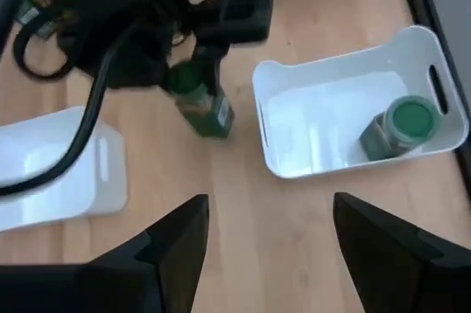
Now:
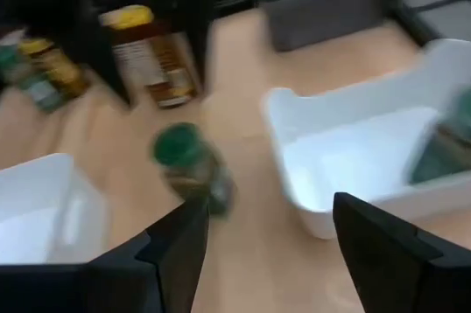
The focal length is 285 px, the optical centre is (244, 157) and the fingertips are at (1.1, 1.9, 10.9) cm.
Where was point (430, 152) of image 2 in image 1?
[371, 133]
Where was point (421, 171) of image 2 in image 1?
[367, 143]
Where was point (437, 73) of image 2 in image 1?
[402, 50]
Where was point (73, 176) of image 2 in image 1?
[100, 128]
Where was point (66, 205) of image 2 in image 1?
[99, 153]
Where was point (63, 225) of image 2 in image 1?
[99, 169]
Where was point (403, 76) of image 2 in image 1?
[374, 52]
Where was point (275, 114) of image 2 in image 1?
[258, 83]
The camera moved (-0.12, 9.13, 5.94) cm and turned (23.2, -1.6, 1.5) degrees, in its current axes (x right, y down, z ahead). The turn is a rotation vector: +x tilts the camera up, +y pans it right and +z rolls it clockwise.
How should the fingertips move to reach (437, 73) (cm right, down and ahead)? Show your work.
Same point in image 1: (402, 50)
Lens distortion: small
Corrected for the turn = (402, 50) rotated by (-23.2, 1.6, -1.5) degrees = (400, 165)
Parallax in y = 165 - 73 = 92 px
Pixels from centre = 165 - 157 = 8 px
Depth = (focal length * move down - pixels from centre * move ahead) / parallax = (285 * 9.13 - 8 * 5.94) / 92 = (2602.05 - 47.52) / 92 = 2554.53 / 92 = 27.8 cm
Right of the camera ~ 19.1 cm
Down from the camera ~ -8.3 cm
From the fingertips = (right, down, depth) - fingertips = (19.1, -8.3, 27.8) - (1.1, 1.9, 10.9) = (18.0, -10.2, 16.9) cm
Is that point where the fingertips would close? no
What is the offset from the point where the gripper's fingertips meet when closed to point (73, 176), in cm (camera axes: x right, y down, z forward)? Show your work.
Same point in image 1: (100, 128)
Lens distortion: small
Corrected for the turn = (100, 128) rotated by (-23.2, 1.6, -1.5) degrees = (105, 250)
Parallax in y = 250 - 176 = 74 px
Pixels from centre = 250 - 157 = 93 px
Depth = (focal length * move down - pixels from centre * move ahead) / parallax = (285 * 9.13 - 93 * 5.94) / 74 = (2602.05 - 552.42) / 74 = 2049.63 / 74 = 27.7 cm
Right of the camera ~ -16.8 cm
Down from the camera ~ 1.8 cm
From the fingertips = (right, down, depth) - fingertips = (-16.8, 1.8, 27.7) - (1.1, 1.9, 10.9) = (-17.9, -0.1, 16.8) cm
Is that point where the fingertips would close? no
